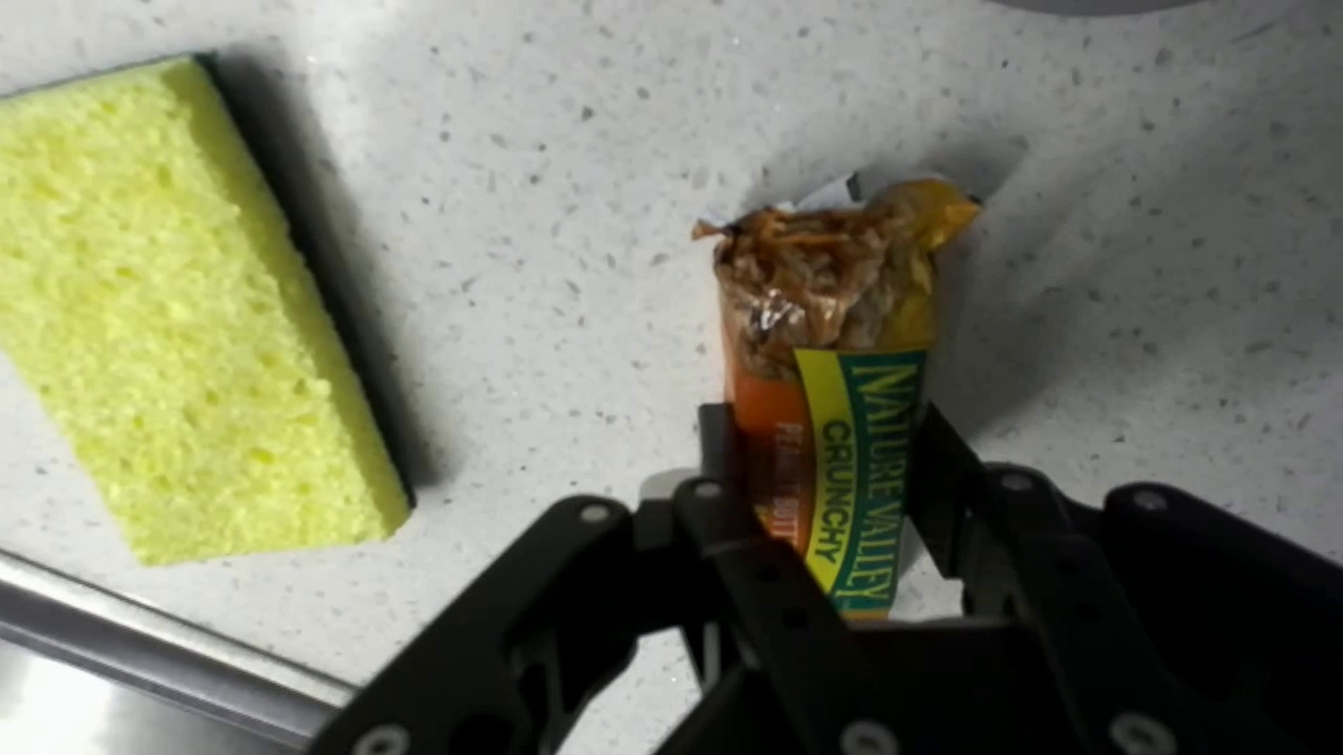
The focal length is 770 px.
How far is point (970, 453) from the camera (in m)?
0.14
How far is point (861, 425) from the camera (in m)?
0.15
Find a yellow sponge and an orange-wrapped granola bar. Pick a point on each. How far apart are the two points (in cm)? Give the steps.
Yellow sponge: at (188, 325), depth ~ 15.9 cm
Orange-wrapped granola bar: at (829, 299), depth ~ 13.6 cm
Difference across the image ~ 12.9 cm
Depth difference = 15.9 - 13.6 = 2.3 cm
Straight-line distance = sqrt(difference across the image**2 + depth difference**2) = sqrt(12.9**2 + 2.3**2) = 13.1 cm
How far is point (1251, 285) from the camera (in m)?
0.15
